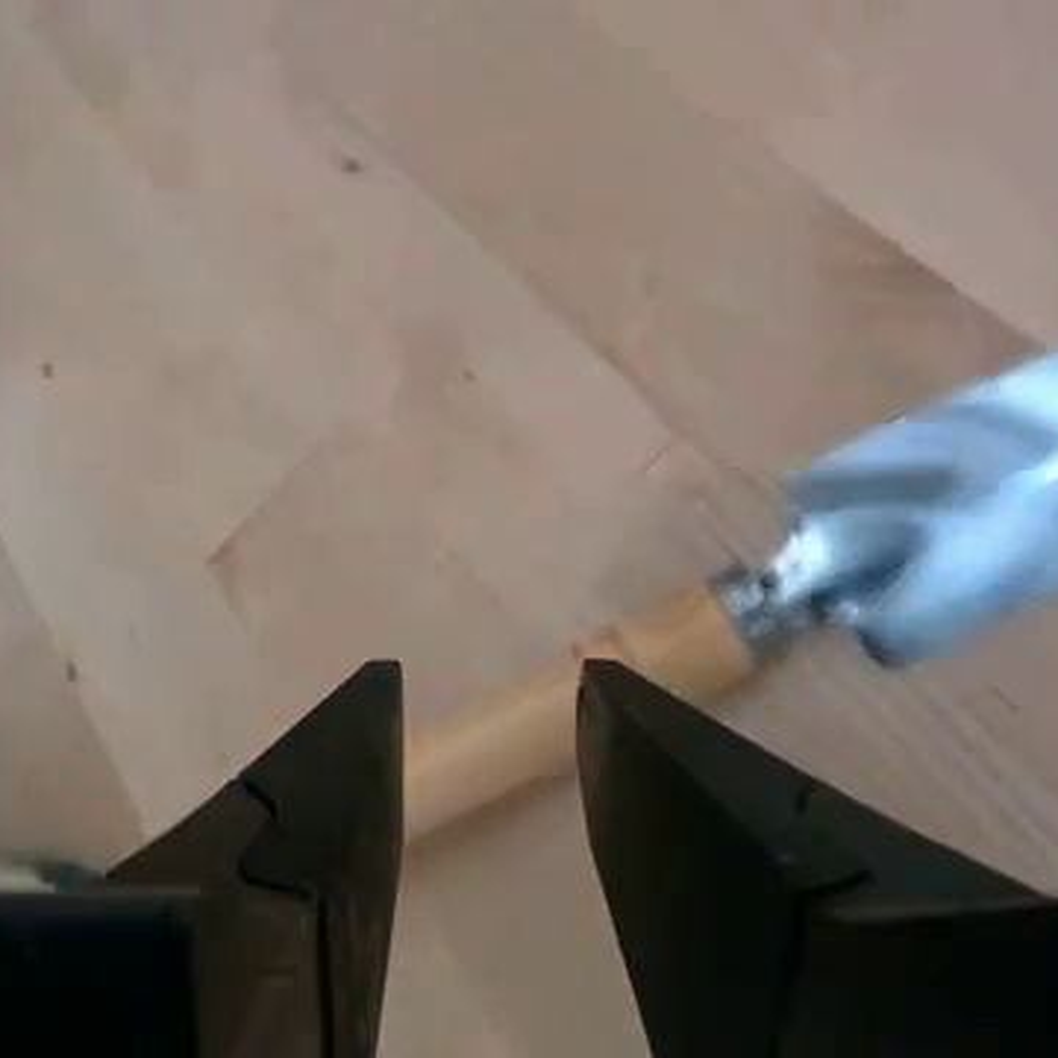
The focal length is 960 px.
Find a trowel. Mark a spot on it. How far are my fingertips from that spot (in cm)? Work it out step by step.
Where the fingertips would meet: at (485, 697), depth ≈ 10.9 cm
Trowel: at (1030, 483), depth ≈ 13.2 cm
Forward = object depth − fingertip depth = 13.2 − 10.9 = 2.3 cm
Right of the fingertips ≈ 7.9 cm
Down from the fingertips ≈ -2.6 cm
Distance = √(forward² + right² + down²) = √(2.3² + 7.9² + (-2.6)²) = 8.6 cm
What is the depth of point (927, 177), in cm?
16.0
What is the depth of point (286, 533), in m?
0.21
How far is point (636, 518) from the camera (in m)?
0.17
